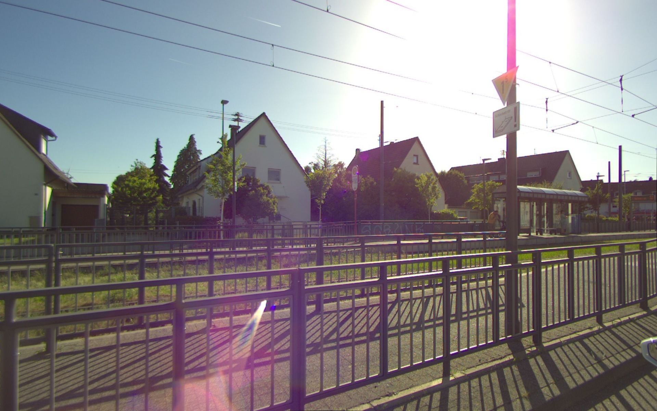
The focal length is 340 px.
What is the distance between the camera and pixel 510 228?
3.74 m

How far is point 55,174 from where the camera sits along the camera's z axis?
25324mm

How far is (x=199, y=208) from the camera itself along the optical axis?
27411 millimetres

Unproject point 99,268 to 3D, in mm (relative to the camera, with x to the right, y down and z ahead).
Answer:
(-5922, 1485, 8620)

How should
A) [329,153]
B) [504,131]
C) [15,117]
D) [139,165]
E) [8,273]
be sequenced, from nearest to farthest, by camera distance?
[504,131], [8,273], [15,117], [329,153], [139,165]

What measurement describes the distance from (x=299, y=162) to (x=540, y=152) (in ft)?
158

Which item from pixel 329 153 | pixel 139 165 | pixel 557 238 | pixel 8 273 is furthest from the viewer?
pixel 139 165

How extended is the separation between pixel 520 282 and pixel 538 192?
1755 cm

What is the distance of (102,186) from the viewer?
3123cm

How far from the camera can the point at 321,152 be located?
119 ft

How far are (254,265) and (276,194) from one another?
806 inches

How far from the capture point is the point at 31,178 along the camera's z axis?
2110 centimetres

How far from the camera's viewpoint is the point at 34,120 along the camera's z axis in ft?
76.0

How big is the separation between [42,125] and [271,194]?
16.4 meters

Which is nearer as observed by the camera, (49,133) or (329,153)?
(49,133)

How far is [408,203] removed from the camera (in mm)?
30520

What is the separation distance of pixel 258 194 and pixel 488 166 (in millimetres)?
54036

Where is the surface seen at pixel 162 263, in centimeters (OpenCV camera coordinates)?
(-468, 148, 937)

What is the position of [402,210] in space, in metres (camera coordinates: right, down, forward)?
(6.29, 0.19, 29.76)

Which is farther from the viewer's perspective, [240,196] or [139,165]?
[139,165]

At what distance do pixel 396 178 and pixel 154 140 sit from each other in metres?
50.9

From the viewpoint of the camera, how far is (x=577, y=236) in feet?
70.7
